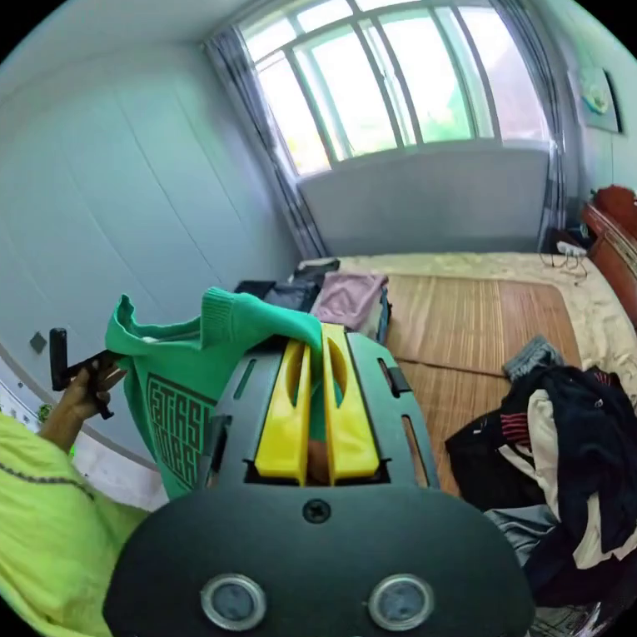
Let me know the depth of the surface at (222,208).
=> 1.72m
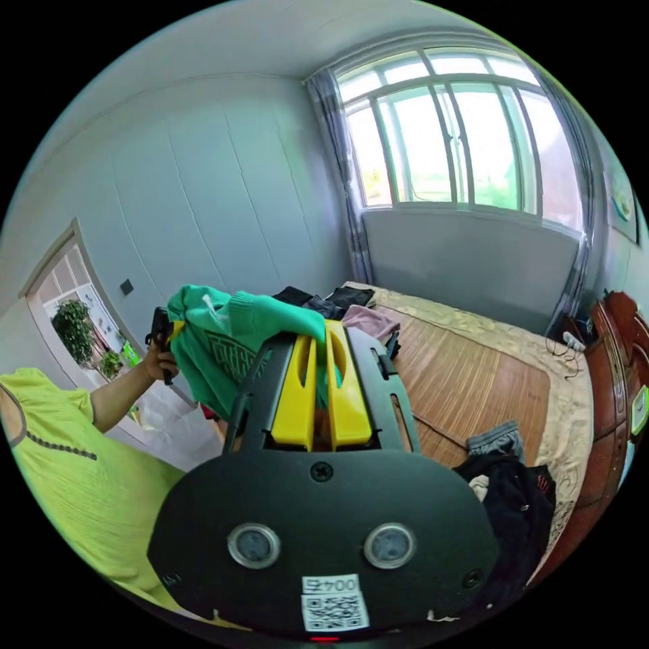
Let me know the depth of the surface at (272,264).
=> 1.72m
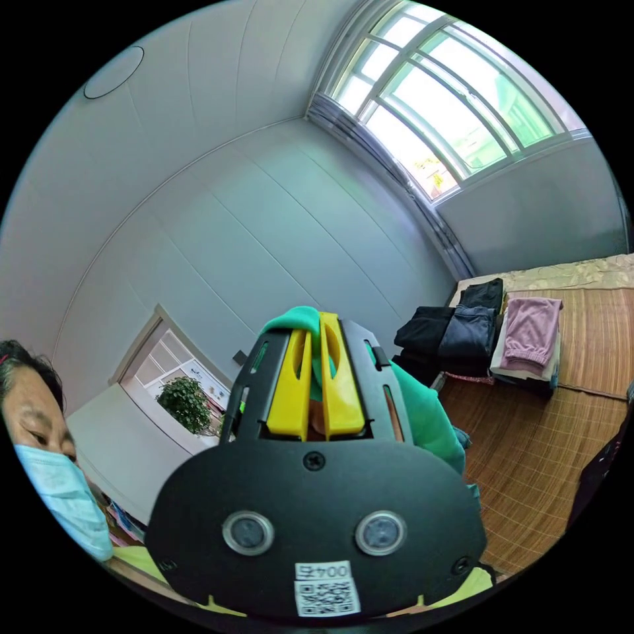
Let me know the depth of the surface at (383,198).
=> 1.62m
